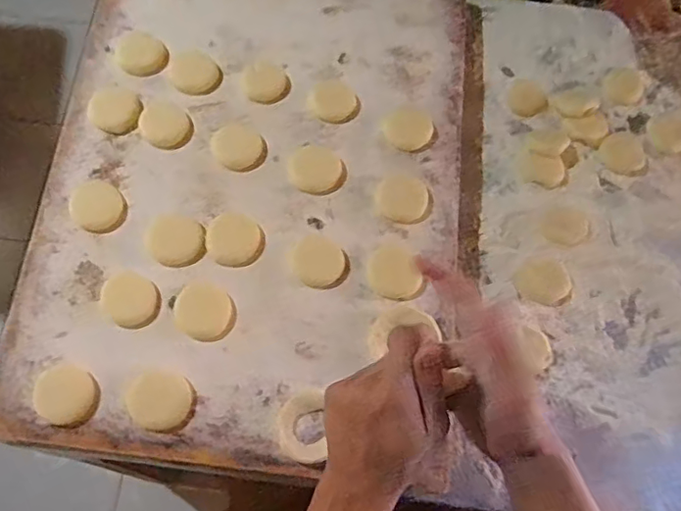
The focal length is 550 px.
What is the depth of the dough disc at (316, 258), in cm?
56.0
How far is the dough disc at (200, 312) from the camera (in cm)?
53.4
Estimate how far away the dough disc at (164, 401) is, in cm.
50.9
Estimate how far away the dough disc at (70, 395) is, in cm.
50.6
